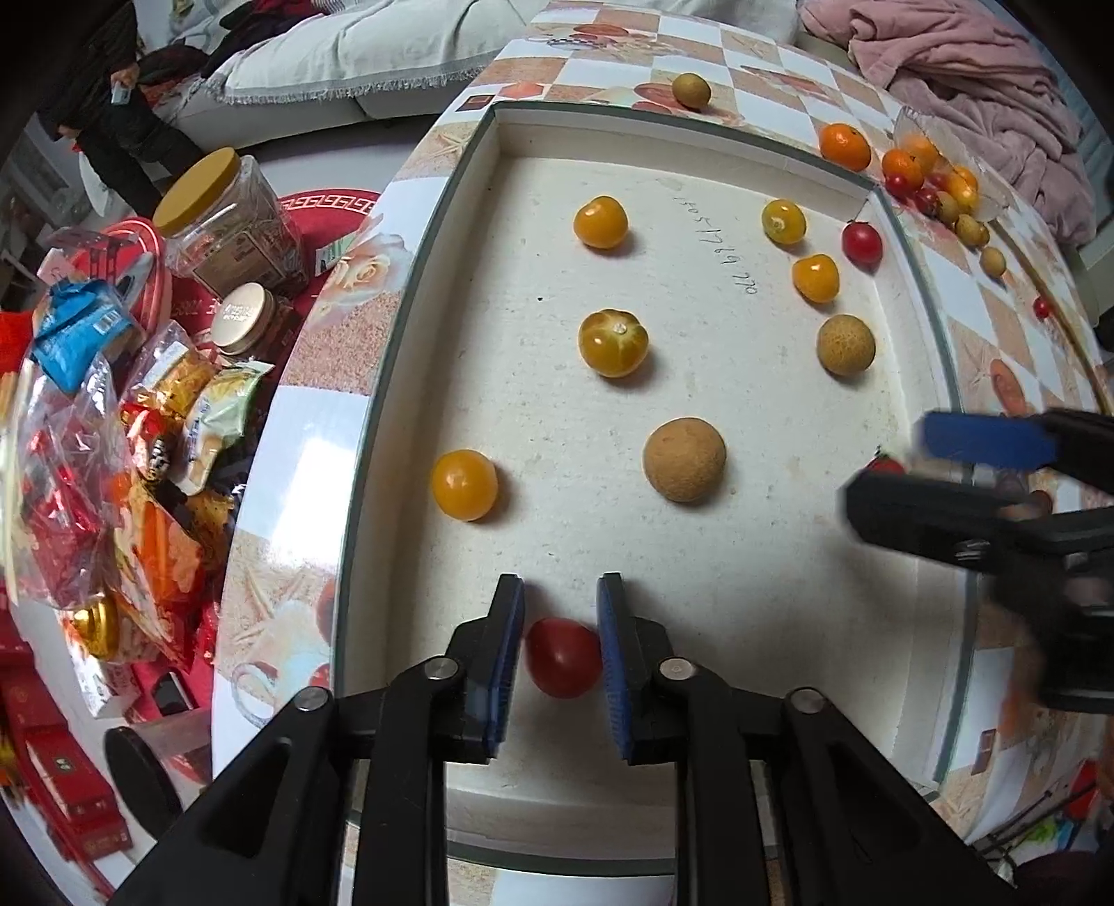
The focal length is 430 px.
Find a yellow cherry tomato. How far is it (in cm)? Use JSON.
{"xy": [613, 341], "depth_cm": 12.6}
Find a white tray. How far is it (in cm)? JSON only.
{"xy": [759, 583], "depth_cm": 13.0}
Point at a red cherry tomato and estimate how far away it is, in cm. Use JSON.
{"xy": [562, 649], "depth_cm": 11.3}
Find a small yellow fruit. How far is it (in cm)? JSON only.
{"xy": [844, 341], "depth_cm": 13.0}
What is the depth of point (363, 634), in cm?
10.7
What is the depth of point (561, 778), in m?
0.115
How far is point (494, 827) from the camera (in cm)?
9.4
